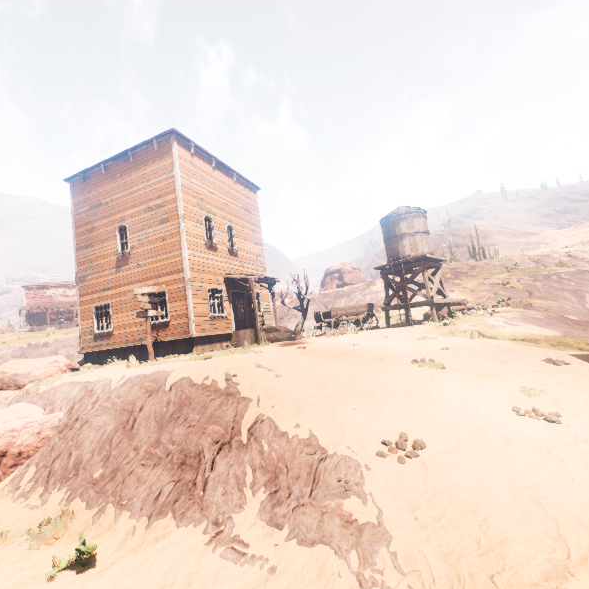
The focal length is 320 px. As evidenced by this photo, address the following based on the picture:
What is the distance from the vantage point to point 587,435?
5.24 metres

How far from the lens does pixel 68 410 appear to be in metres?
9.26

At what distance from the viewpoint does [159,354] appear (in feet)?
52.4

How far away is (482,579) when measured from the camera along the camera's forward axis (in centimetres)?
299

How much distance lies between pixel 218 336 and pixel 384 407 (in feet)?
38.9

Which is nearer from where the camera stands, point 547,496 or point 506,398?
point 547,496

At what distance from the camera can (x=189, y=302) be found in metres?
15.2

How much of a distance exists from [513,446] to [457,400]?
1.92 meters

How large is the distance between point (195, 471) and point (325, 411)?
261cm

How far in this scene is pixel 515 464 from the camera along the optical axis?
4542mm

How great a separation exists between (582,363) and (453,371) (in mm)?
3922

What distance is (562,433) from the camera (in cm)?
533

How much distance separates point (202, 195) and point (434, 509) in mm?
17104

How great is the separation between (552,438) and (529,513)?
213cm

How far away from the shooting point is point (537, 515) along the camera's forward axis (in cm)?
364

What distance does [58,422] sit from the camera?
896 centimetres

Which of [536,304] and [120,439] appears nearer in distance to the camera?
[120,439]

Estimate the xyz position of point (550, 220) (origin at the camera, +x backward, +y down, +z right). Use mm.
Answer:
(-68091, -15953, 55256)

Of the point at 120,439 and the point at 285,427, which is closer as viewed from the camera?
the point at 285,427

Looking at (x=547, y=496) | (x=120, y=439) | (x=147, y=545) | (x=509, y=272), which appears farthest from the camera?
(x=509, y=272)

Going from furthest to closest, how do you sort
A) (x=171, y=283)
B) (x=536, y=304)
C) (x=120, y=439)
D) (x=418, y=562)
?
1. (x=536, y=304)
2. (x=171, y=283)
3. (x=120, y=439)
4. (x=418, y=562)

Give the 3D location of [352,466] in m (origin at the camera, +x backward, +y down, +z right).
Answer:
(-4.75, 2.56, 0.86)

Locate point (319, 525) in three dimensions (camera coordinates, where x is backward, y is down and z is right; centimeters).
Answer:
(-423, 305, 33)
